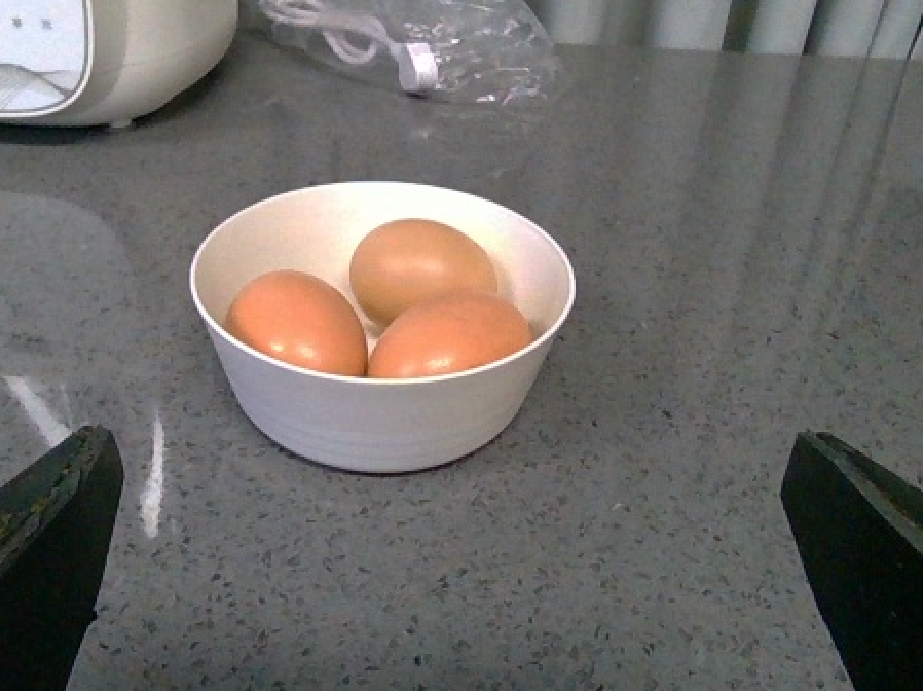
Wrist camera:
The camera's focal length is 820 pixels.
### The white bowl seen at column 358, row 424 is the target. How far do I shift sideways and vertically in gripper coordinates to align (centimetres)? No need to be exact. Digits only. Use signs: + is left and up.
[1, -8]

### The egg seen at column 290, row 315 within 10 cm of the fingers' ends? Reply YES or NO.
NO.

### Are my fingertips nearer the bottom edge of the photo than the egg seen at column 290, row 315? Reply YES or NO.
YES.

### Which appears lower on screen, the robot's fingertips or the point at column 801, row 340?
The robot's fingertips.

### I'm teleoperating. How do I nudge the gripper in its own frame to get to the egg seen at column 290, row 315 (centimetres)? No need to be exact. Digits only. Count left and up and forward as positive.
[3, -6, 13]

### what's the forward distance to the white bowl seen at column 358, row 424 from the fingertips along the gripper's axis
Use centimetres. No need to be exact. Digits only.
9

